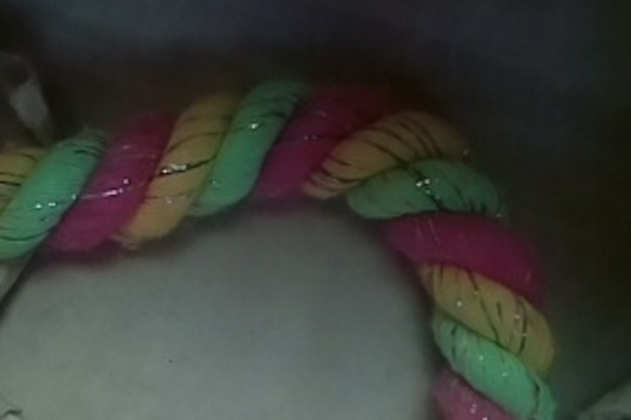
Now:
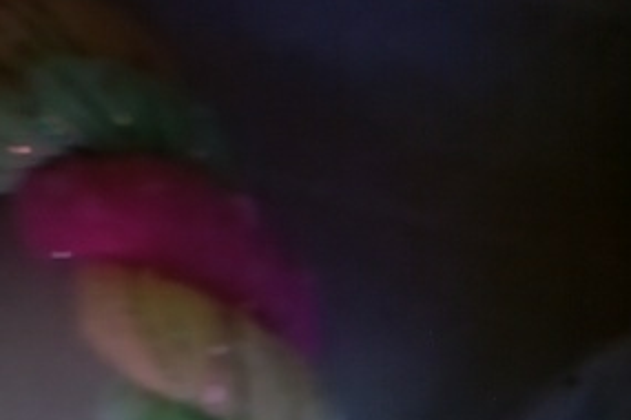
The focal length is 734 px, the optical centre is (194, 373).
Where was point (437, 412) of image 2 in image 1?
[587, 351]
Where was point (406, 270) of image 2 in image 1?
[578, 273]
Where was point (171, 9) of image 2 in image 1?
[468, 117]
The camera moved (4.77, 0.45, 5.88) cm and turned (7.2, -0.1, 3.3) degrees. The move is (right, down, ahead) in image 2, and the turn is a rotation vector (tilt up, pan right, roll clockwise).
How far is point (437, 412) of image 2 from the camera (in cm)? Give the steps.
In image 1: (587, 351)
Lens distortion: too large to triangulate
Depth by eye ~ 7.0 cm
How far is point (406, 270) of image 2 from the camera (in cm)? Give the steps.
In image 1: (578, 273)
Lens distortion: too large to triangulate
Depth by eye ~ 7.1 cm
